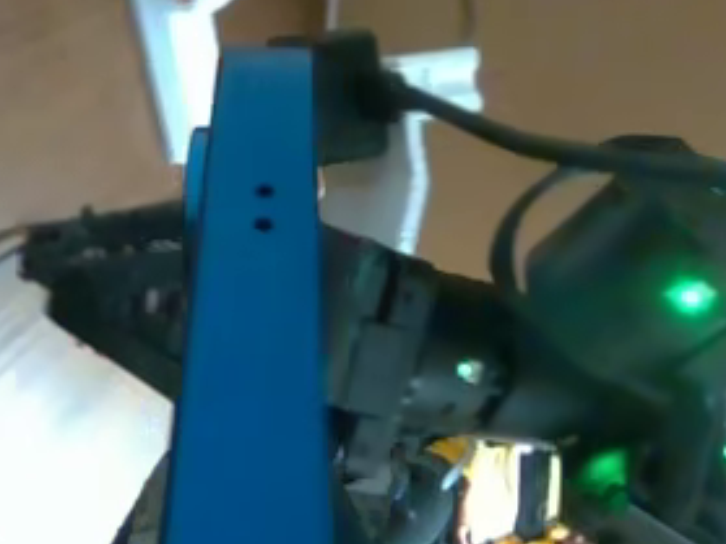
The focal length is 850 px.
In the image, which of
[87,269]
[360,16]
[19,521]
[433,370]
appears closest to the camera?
[87,269]

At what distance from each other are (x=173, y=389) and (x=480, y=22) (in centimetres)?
70.6

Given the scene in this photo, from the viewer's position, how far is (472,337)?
283 millimetres

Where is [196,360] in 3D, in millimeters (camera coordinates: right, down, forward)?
(-16, 8, 80)

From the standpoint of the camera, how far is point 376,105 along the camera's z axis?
25.3 cm

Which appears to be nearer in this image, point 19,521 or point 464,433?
point 464,433

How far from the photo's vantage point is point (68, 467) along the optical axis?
1.473ft

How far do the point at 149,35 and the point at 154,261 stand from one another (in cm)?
34.1

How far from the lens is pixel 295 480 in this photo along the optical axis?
0.075 metres

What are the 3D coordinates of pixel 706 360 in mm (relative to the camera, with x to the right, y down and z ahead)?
(105, 27, 277)

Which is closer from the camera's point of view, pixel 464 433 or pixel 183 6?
pixel 464 433

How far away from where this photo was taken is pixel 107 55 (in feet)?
1.578

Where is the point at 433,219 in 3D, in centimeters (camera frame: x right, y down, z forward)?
(7.8, -6.2, 99.3)

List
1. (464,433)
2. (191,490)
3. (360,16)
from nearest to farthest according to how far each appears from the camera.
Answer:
(191,490) < (464,433) < (360,16)

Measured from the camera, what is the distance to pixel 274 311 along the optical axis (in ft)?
0.284

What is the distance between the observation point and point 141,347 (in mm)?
218

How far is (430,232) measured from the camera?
3.288 feet

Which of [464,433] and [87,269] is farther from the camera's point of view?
[464,433]

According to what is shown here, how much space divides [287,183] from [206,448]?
0.036 m

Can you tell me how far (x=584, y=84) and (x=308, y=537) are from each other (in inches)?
32.84

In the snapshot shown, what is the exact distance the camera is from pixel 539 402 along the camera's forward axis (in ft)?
0.984

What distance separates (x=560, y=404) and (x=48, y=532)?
0.912ft
